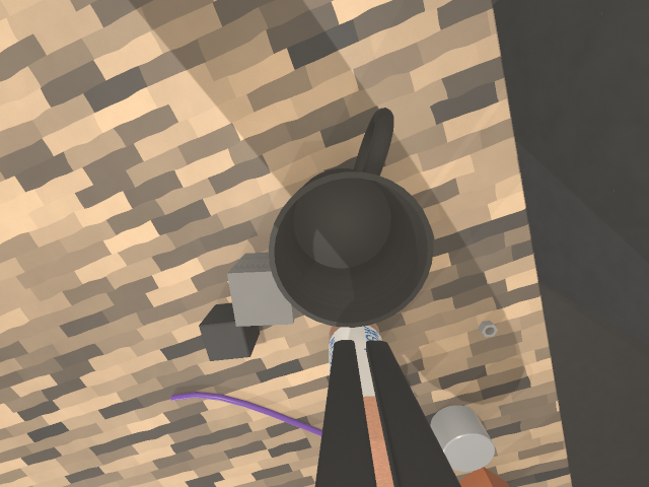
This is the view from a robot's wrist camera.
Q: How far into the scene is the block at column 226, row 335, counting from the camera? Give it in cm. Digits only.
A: 21.5
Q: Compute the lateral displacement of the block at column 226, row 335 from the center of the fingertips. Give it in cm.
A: left by 9.2
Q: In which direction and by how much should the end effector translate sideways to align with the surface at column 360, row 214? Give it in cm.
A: right by 1.6
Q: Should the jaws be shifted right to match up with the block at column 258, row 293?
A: no
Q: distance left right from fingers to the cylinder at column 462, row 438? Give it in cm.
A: right by 11.7
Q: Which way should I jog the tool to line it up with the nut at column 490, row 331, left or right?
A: right
